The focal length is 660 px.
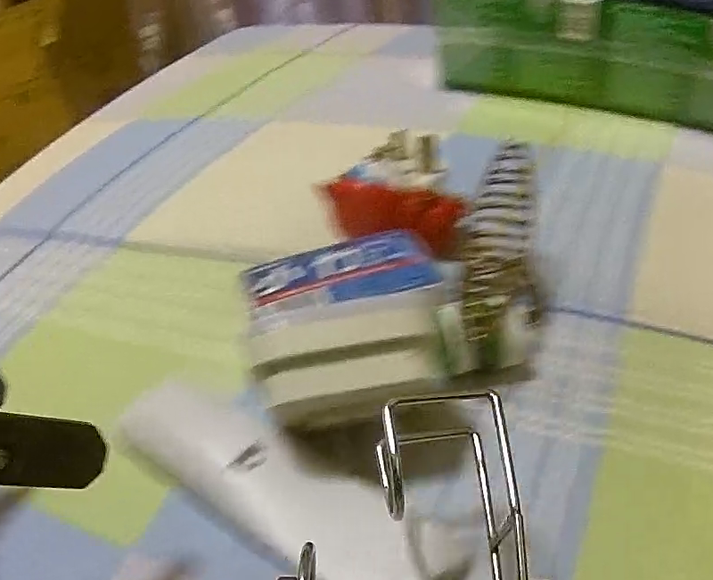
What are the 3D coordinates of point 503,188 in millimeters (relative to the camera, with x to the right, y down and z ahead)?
(63, -46, 287)

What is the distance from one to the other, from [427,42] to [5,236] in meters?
0.43

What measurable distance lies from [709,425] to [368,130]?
32.3 centimetres

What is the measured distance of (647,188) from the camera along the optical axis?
1.232 ft

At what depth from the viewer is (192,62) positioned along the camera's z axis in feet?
2.26

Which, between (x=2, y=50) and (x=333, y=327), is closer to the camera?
(x=333, y=327)

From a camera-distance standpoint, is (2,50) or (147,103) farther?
(2,50)

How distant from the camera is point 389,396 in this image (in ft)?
0.78

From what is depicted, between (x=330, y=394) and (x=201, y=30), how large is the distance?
1.73 metres

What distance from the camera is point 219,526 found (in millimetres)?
216

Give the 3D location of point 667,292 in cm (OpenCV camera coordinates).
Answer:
(14.7, -0.4, 29.5)

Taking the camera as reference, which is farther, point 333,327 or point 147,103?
point 147,103

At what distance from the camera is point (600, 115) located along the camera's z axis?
46.8 cm

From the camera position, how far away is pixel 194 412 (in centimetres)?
24.0

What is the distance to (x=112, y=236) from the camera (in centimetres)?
40.1

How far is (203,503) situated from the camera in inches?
8.66

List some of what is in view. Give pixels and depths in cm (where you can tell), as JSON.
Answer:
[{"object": "white remote", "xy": [283, 497], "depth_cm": 20.8}, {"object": "wire rack", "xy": [453, 524]}, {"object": "tabletop", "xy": [168, 176], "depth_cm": 45.8}]

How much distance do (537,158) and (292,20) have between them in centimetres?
139.2
